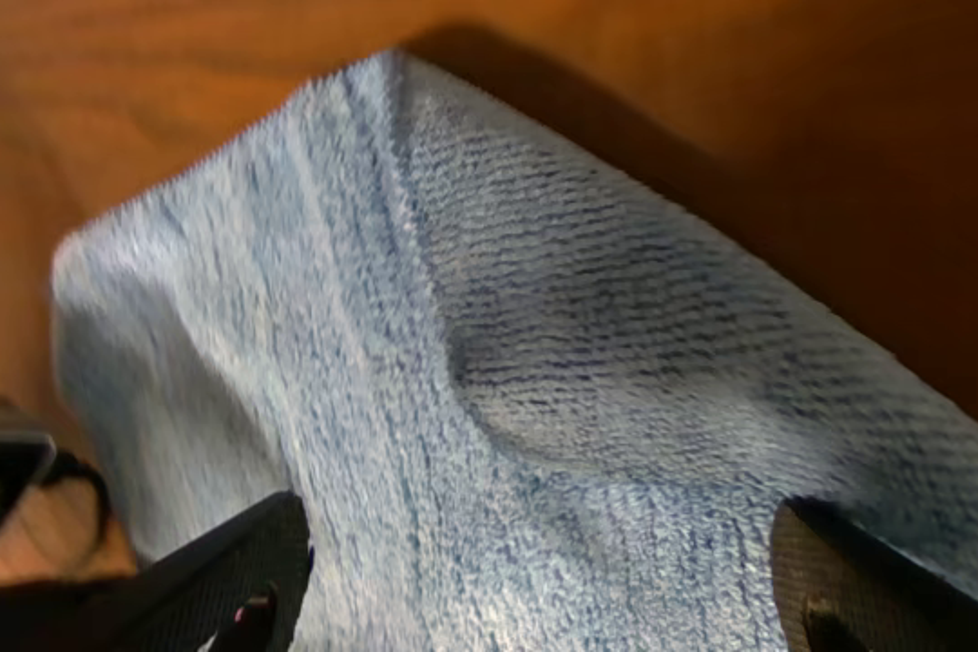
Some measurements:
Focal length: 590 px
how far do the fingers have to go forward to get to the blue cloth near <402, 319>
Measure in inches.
about 1.7 inches
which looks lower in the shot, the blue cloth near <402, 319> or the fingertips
the fingertips
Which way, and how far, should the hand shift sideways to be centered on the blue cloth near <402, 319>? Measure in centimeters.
left by 2.9 centimeters
